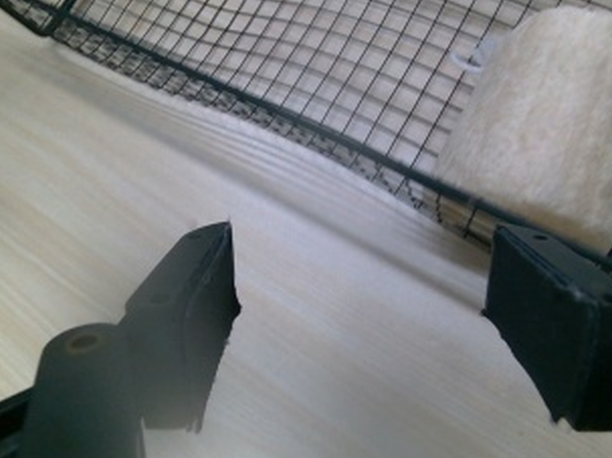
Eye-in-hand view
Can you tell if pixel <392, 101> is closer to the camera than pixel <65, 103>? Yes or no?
Yes

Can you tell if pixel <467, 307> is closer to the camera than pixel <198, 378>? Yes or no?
No

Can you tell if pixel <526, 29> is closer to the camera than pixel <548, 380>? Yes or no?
No

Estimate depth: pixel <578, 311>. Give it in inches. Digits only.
2.7

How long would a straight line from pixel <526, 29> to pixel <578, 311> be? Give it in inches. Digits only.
5.0

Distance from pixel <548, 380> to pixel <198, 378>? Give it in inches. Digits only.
2.5

